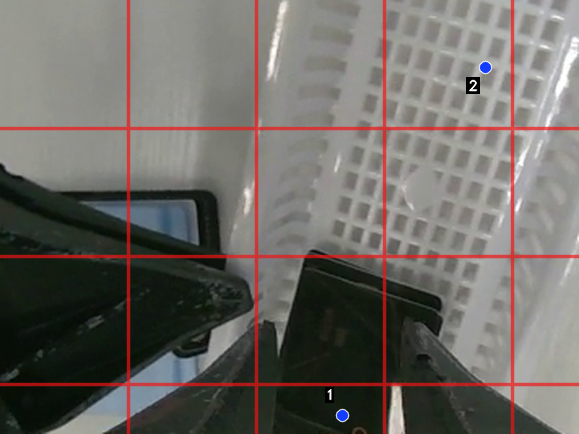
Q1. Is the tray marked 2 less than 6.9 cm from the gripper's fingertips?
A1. no

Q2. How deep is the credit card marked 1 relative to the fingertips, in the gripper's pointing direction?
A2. 3.4 cm

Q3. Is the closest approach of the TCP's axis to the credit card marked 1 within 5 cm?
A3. no

